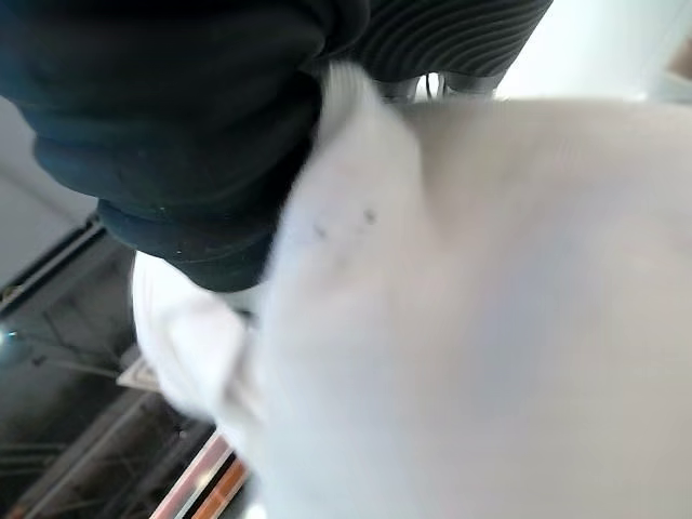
### Between point (343, 155) and point (351, 347), how far is it in millimetres?
37 mm.

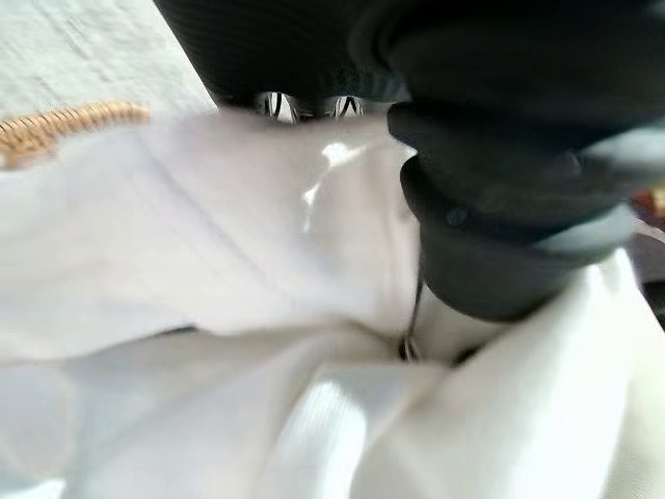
### Between point (33, 50) and point (111, 22), how far is it in millimetres?
147 mm.

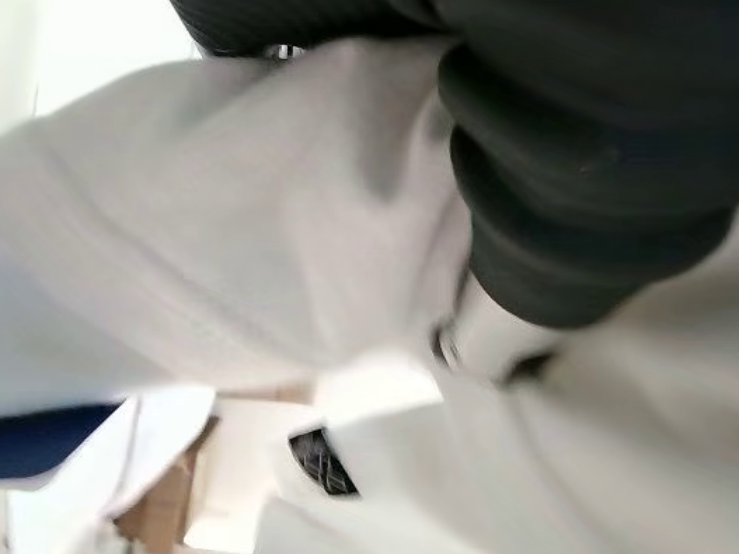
### Between point (213, 382) and point (342, 543), how far is it in millimetres?
87 mm.

